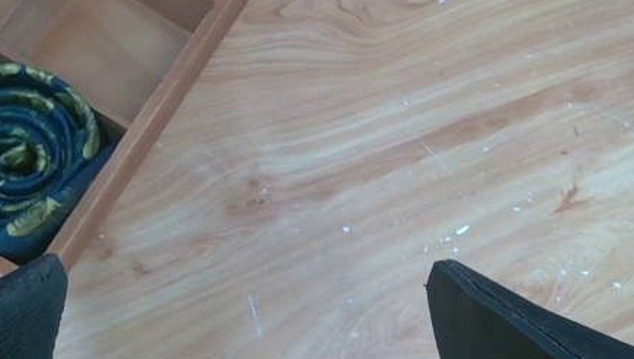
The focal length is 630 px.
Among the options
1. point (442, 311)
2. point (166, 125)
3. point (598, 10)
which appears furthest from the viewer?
point (598, 10)

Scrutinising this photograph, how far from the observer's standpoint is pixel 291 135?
0.366 meters

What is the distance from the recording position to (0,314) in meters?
0.105

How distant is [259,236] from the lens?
346 millimetres

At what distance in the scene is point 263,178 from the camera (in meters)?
0.355

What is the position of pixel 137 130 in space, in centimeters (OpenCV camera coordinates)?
(-8.6, -2.4, 29.4)

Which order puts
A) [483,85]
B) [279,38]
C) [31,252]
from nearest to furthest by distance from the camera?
[31,252], [279,38], [483,85]

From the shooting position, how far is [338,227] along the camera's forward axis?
358 millimetres

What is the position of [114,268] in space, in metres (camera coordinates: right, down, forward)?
(-0.107, 0.047, 0.321)

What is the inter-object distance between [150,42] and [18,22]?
74mm

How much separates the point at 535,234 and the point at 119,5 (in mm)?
280

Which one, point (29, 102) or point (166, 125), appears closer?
point (29, 102)

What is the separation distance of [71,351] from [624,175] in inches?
13.61

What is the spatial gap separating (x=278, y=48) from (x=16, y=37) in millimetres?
148

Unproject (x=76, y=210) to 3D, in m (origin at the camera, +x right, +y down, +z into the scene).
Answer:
(-0.110, 0.014, 0.276)

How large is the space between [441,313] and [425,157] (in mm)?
249

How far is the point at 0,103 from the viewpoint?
28.2cm

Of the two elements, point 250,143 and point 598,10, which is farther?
point 598,10

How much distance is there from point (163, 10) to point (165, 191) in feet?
0.343

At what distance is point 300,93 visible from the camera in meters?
0.374

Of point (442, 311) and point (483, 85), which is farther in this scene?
point (483, 85)

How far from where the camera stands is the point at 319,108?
375 millimetres

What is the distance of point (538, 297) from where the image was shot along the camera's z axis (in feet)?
1.240
